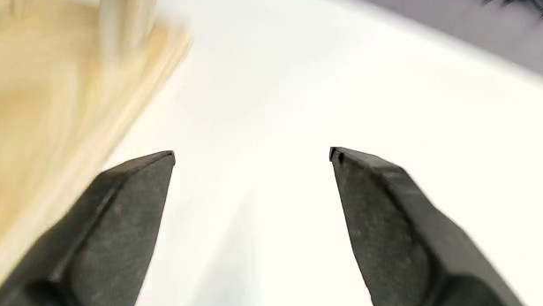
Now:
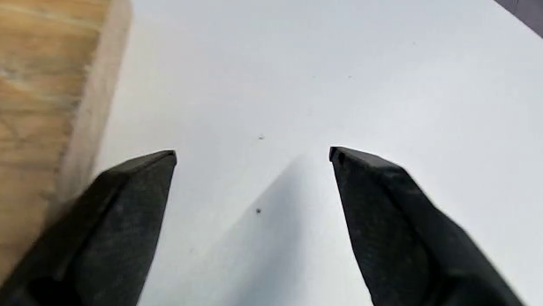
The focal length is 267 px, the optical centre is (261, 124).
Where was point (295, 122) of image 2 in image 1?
[209, 86]
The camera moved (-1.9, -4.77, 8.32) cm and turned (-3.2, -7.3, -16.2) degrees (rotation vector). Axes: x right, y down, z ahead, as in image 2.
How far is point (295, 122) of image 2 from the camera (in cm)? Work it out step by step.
Match in image 1: (209, 86)
Lens distortion: small
With the camera's turn undone = (209, 86) rotated by (3.2, 7.3, 16.2) degrees = (257, 63)
Shift in y = 63 − 122 = -59 px
Pixels from centre = 63 − 124 = -61 px
Depth = (focal length × move down − pixels from centre × move ahead) ÷ shift = (267 × (-4.77) − (-61) × 8.32) ÷ (-59) = (-1273.59 − (-507.52)) ÷ (-59) = -766.07 ÷ (-59) = 13.0 cm
